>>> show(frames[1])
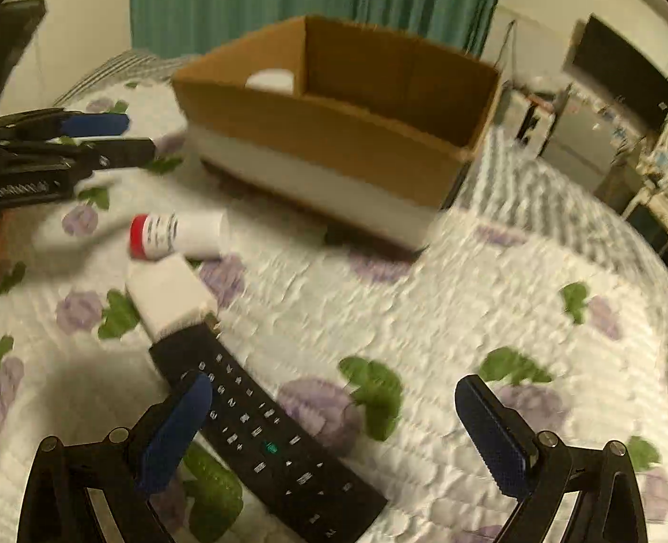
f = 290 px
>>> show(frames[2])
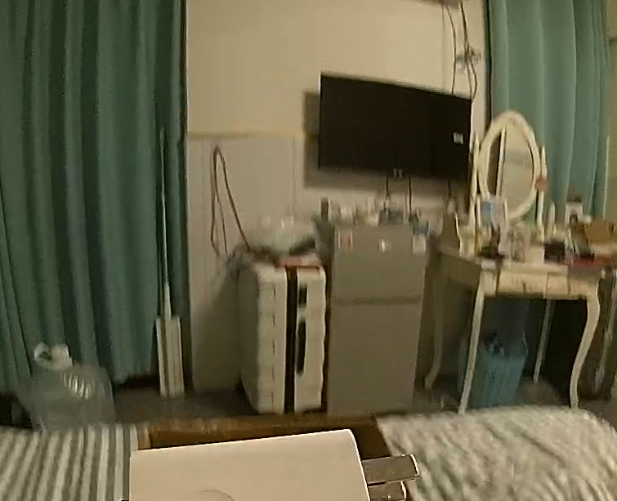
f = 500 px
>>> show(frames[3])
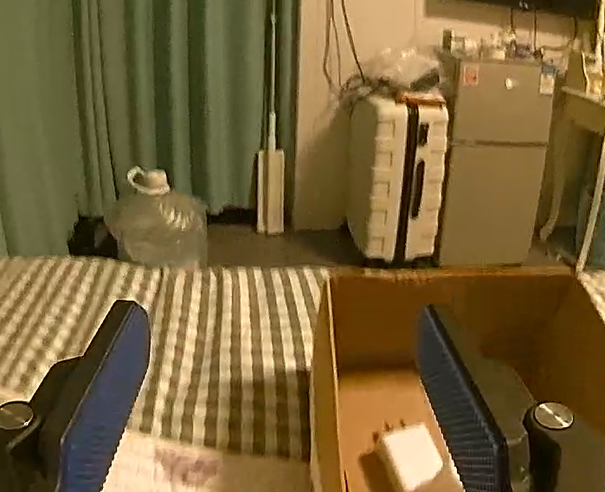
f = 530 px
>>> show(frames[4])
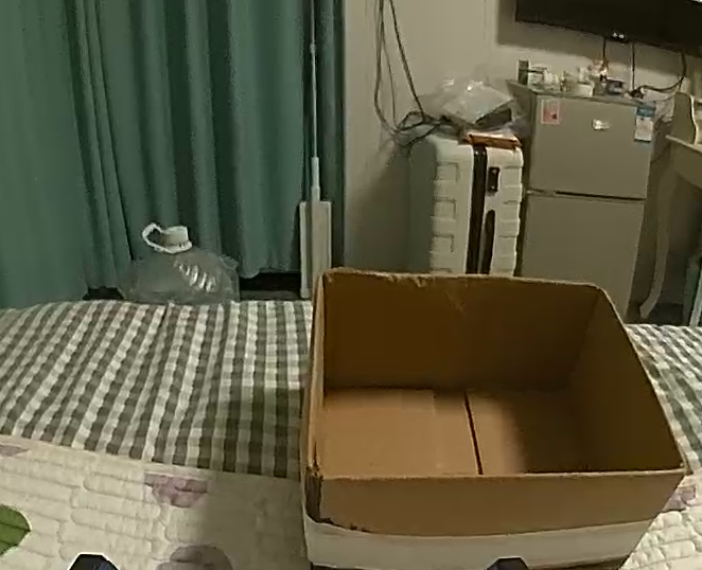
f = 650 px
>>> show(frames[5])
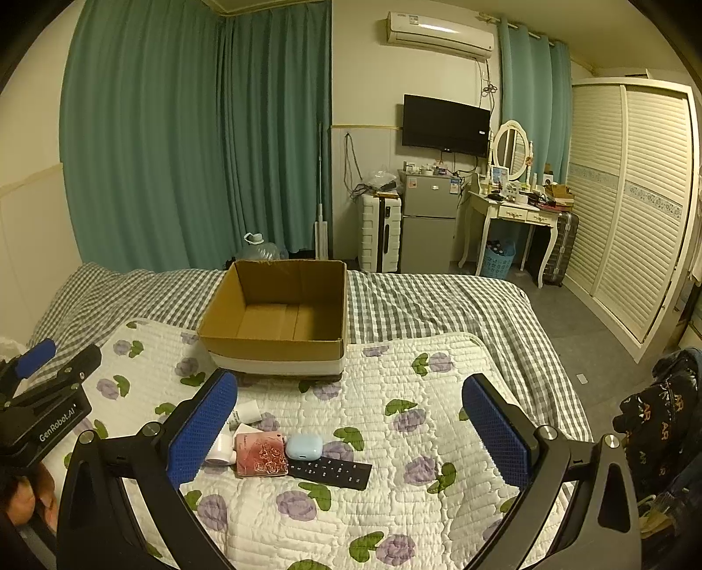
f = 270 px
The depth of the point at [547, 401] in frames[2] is 2.222 m.
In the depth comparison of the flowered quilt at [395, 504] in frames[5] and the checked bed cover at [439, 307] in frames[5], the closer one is the flowered quilt.
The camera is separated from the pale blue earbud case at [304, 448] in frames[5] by 0.308 m.
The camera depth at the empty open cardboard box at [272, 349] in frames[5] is 0.363 m.
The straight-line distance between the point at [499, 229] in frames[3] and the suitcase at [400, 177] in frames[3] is 0.476 m.
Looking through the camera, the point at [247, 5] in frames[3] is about 1.928 m away.
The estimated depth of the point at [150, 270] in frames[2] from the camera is 2.172 m.
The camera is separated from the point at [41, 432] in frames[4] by 0.442 m.
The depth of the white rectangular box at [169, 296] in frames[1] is 0.154 m.
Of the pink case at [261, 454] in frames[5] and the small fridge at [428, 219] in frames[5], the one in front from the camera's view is the pink case.
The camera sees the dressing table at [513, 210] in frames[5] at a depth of 1.657 m.
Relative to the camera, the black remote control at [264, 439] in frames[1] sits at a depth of 0.120 m.
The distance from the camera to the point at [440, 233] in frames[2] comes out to 2.329 m.
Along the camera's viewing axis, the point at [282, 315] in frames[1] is 0.177 m out.
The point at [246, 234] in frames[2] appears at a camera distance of 2.203 m.
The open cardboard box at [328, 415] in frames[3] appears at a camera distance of 0.314 m.
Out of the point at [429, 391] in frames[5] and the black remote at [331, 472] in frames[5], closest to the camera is the black remote at [331, 472] in frames[5].
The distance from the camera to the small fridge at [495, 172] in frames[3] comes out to 1.829 m.
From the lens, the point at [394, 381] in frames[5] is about 0.423 m away.
